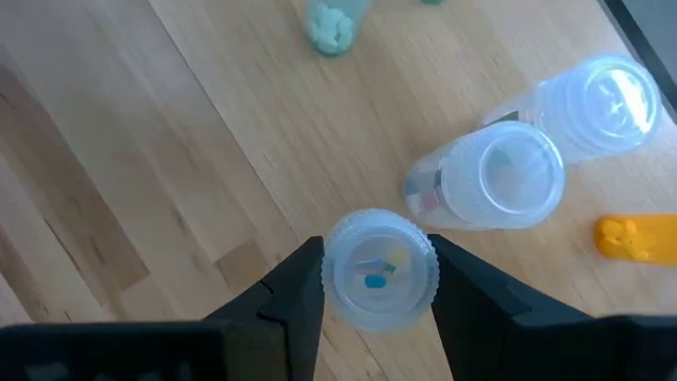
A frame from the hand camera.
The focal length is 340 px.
Is the orange bottle on the left or right of the gripper as seen in the photo? Tell me briefly.
Going by the photo, right.

Under 4 centimeters from my fingertips to the white cap at pixel (x=379, y=264)? Return a boolean.
true

How far must you still advance to be level with the orange bottle? Measure in centimetres. Tell me briefly.
3.9 centimeters from the fingertips.

